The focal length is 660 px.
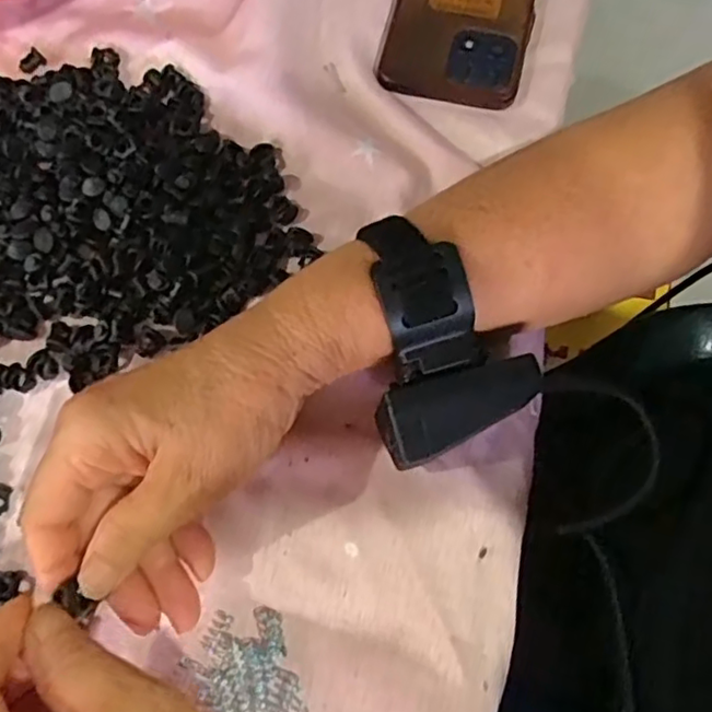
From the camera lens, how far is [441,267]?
0.854 ft

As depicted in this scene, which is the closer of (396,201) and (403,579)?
(403,579)

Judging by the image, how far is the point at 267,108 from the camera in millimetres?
341

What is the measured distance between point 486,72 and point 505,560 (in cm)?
24.7

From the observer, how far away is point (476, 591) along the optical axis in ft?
0.965

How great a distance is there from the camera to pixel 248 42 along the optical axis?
341 mm

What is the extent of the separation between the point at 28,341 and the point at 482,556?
0.236 meters

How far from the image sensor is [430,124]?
1.146 feet

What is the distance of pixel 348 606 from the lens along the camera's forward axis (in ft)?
0.956

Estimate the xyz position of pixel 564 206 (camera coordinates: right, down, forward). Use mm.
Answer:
(87, -63, 270)

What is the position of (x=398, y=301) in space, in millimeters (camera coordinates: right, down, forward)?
(17, -23, 262)

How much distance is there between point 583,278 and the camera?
0.926ft

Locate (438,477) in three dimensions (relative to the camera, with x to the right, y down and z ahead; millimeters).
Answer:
(37, 53, 299)

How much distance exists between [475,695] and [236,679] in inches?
3.97

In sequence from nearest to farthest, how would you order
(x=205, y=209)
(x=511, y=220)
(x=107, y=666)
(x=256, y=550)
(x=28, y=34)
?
(x=107, y=666) < (x=511, y=220) < (x=256, y=550) < (x=205, y=209) < (x=28, y=34)

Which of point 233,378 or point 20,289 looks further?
point 20,289

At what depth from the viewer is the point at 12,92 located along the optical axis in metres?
0.351

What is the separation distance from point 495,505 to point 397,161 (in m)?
0.175

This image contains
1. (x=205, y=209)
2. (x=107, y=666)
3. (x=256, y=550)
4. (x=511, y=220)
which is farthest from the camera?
(x=205, y=209)

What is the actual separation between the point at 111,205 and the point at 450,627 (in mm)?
253

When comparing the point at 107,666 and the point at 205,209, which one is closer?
the point at 107,666

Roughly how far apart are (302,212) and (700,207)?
0.185 m

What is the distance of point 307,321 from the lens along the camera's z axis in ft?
0.840
